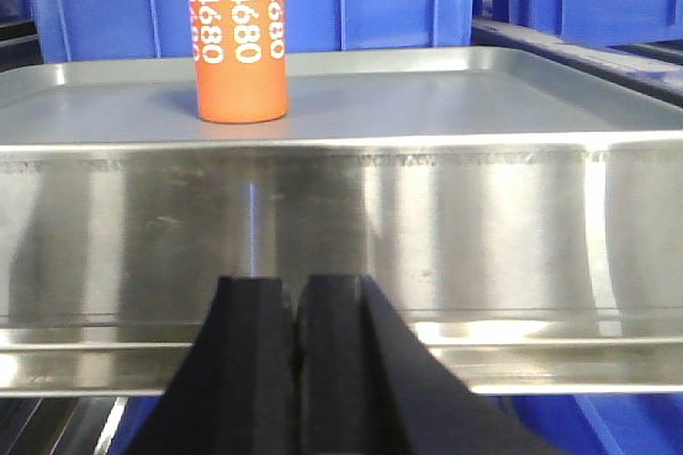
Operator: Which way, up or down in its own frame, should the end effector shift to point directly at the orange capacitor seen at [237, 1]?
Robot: Up
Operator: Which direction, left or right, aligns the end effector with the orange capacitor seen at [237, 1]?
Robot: Left
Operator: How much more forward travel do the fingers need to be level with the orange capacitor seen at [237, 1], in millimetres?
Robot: Roughly 182 millimetres
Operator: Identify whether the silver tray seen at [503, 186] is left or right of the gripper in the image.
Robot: Right
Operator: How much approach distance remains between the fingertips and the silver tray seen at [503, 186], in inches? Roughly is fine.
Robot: Roughly 3 inches
